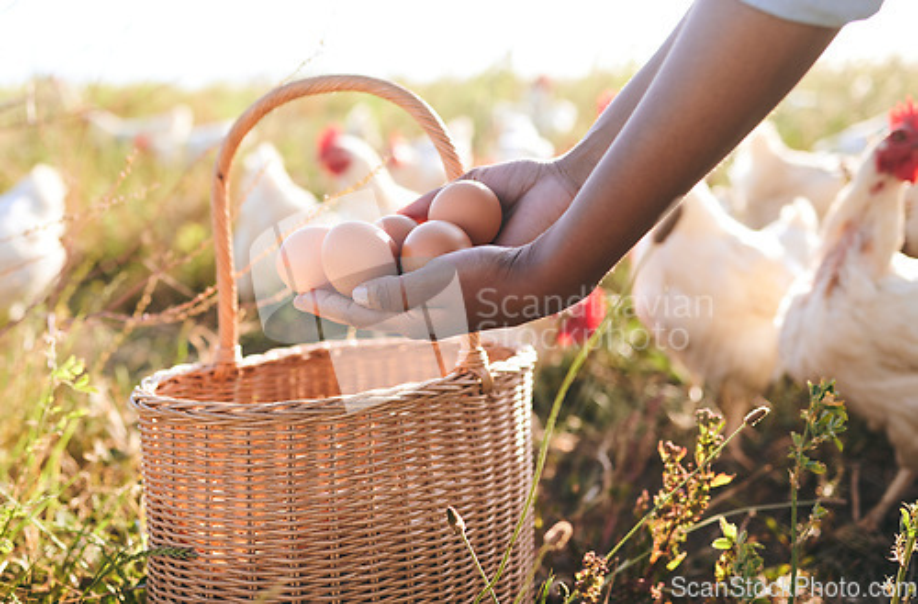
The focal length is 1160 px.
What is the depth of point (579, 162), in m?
0.822
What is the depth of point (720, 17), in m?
0.610
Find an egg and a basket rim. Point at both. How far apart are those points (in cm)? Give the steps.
Egg: at (469, 210), depth ≈ 81.6 cm
Basket rim: at (318, 404), depth ≈ 75.2 cm
Offset in the image plane ≈ 16.4 cm
Depth offset = 81.6 − 75.2 = 6.4 cm
Straight-line distance = √(offset in the image plane² + depth offset²) = √(16.4² + 6.4²) = 17.6 cm
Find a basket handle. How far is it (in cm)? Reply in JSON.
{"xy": [223, 188], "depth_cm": 85.3}
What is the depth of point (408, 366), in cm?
100.5
